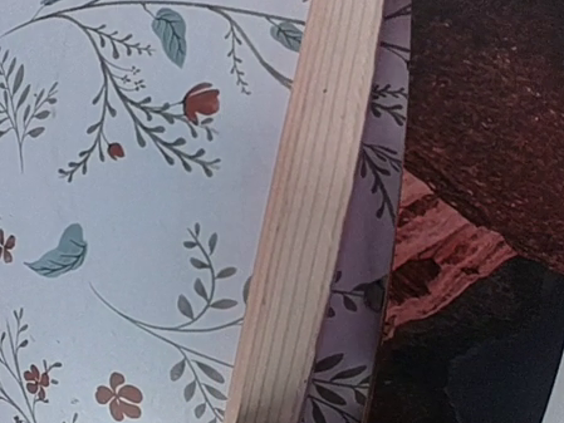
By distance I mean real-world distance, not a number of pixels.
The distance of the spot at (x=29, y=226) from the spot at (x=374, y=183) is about 11.2cm.
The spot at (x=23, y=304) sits 12.8cm from the camera.
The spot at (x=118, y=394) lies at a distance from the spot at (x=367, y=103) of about 11.0cm.
